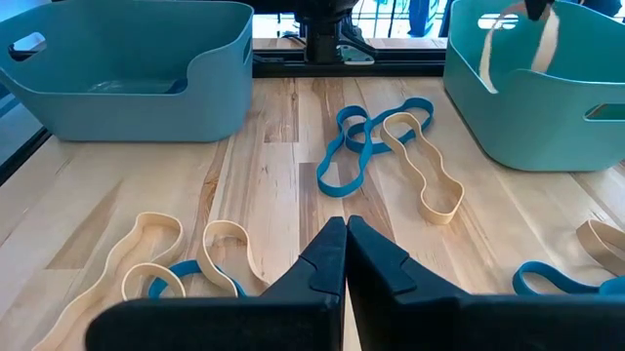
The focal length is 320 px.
closest to cam between the spot at (416, 49) and the spot at (436, 288)? Reply in plain English.
I'd say the spot at (436, 288).
dist the spot at (359, 136) to the spot at (523, 319)? Reply in plain English.
Straight line: 14.9 inches.
What's the distance from my viewpoint to the spot at (359, 136)? Reply in plain English.
15.9 inches.
Does the spot at (138, 16) fall at a range of less than 30 inches from the camera? Yes or no?
yes
Looking at this photo, what's the depth of the spot at (39, 36)? Reply in plain English.
Estimated at 16.1 inches.
